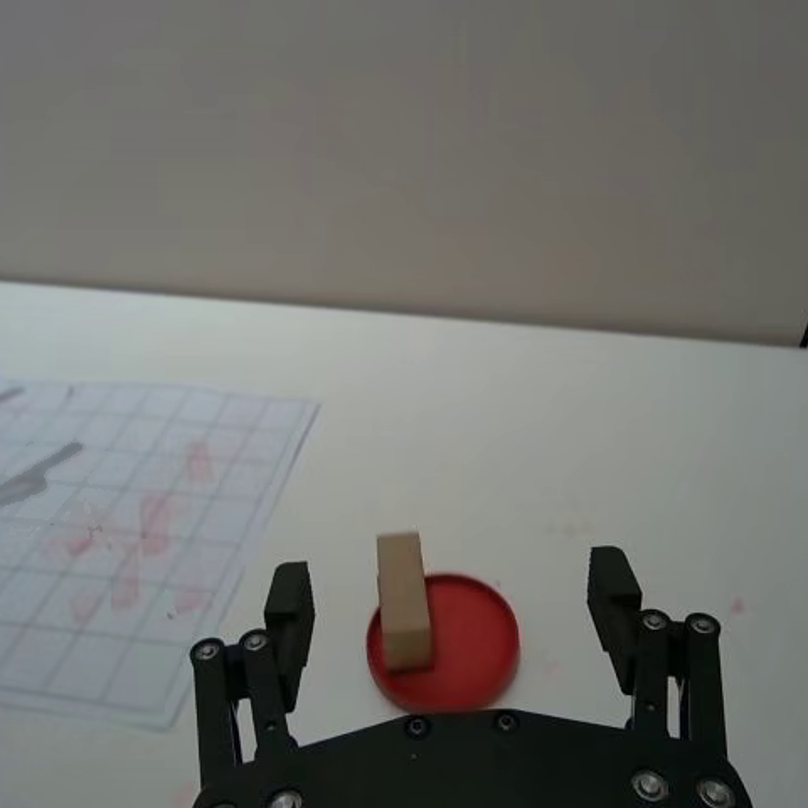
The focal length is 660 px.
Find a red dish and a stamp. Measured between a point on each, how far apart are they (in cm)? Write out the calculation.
Red dish: pixel (477, 647), depth ≈ 27.6 cm
Stamp: pixel (403, 600), depth ≈ 26.0 cm
Offset in the image plane ≈ 3.9 cm
Depth offset = 27.6 - 26.0 = 1.6 cm
Distance = √(offset in the image plane² + depth offset²) = √(3.9² + 1.6²) = 4.2 cm
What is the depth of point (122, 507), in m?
0.346
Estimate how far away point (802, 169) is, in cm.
39.0
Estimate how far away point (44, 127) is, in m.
0.437
